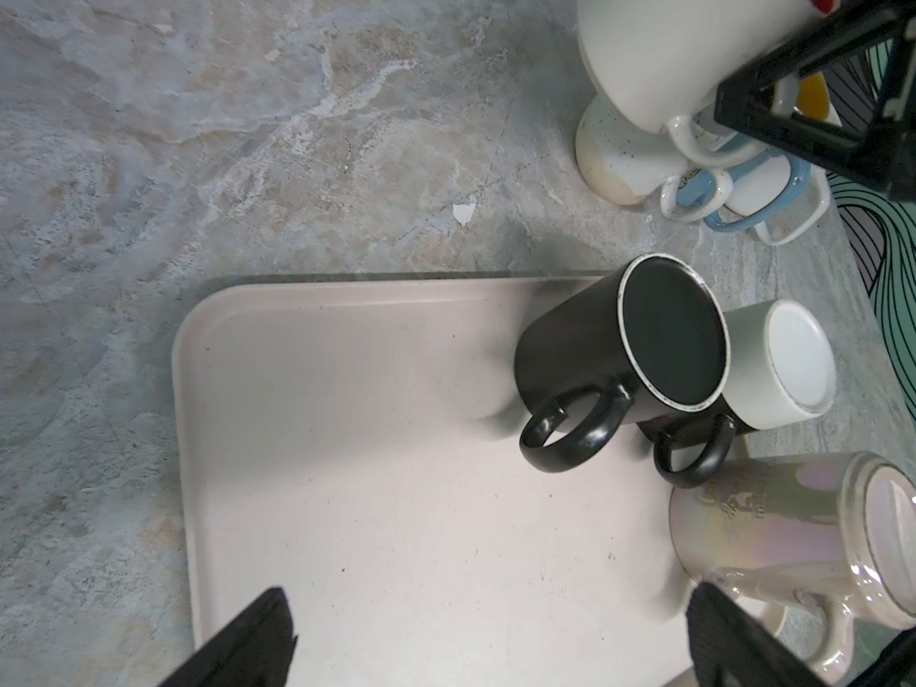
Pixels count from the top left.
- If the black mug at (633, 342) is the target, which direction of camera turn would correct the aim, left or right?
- right
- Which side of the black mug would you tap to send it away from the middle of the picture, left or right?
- left
